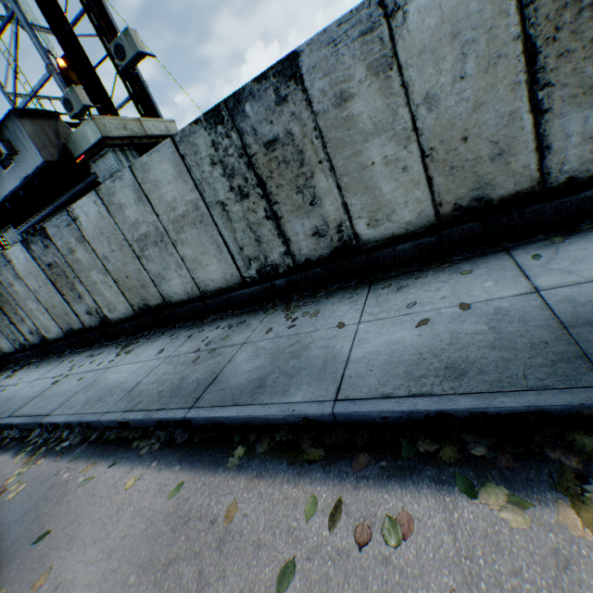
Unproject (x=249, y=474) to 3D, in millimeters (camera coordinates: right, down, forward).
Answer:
(-414, 1577, 2621)

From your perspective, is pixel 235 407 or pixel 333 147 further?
pixel 333 147

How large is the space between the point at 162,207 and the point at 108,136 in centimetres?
845

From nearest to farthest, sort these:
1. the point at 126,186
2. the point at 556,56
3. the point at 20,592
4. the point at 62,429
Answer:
1. the point at 20,592
2. the point at 556,56
3. the point at 62,429
4. the point at 126,186

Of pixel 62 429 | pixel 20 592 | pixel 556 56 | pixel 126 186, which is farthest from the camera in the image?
pixel 126 186

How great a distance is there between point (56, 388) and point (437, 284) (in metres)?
8.06

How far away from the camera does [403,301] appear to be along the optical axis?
3.87 meters

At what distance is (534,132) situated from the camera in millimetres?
3566

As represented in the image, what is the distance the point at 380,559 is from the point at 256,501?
104 centimetres

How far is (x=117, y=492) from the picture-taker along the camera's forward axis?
10.2 ft

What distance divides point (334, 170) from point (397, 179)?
939mm

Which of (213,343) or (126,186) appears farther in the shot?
(126,186)

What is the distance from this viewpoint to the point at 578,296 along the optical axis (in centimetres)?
268

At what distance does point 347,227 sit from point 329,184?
2.39ft

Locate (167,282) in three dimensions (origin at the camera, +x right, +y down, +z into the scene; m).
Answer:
(-2.98, -0.33, 6.84)

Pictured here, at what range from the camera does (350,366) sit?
309 centimetres

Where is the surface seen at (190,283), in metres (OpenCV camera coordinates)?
(-2.37, -0.28, 6.62)

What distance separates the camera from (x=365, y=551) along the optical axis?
5.81ft

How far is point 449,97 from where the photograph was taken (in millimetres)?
3678

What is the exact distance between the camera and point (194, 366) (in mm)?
4711

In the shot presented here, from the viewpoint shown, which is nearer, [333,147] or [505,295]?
[505,295]

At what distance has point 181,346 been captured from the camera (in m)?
5.80

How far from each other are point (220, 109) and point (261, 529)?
17.6ft
